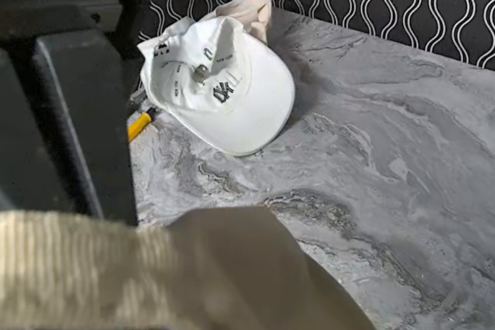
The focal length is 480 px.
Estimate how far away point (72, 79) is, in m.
0.108
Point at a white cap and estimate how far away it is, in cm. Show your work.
Pixel: (217, 79)
Endpoints: (163, 33), (277, 134)
Size in pixels = sqrt((277 - 163)^2 + (134 - 33)^2) = 152 px
Actual size ≈ 24.0 cm
Depth = focal length * actual size / size in pixels = 480 * 24.0 / 152 = 75.8 cm
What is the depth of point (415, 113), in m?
0.656
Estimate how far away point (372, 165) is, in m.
0.607
